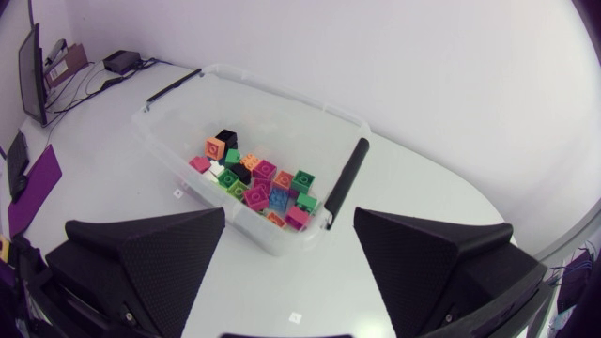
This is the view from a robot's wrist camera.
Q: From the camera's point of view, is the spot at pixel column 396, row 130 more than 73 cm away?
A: No.
